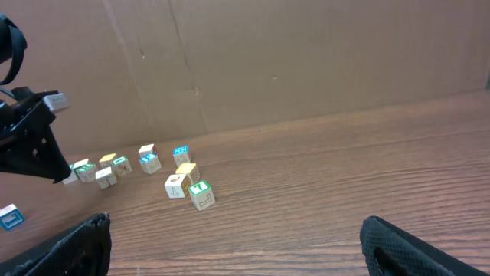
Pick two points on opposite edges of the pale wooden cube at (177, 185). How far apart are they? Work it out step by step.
Actual size ≈ 4.0 cm
Endpoints: (177, 174), (177, 198)
Size in the image = 198 - 174 = 24 px
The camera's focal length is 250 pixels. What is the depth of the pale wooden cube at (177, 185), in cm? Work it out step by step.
Depth = focal length × actual size / size in the image = 250 × 4.0 / 24 = 41.7 cm
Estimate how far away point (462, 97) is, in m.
0.55
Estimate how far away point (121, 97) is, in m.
0.63
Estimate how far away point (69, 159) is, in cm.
69.2
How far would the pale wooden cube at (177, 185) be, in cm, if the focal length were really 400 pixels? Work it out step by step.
Depth = focal length × actual size / size in the image = 400 × 4.0 / 24 = 66.7 cm
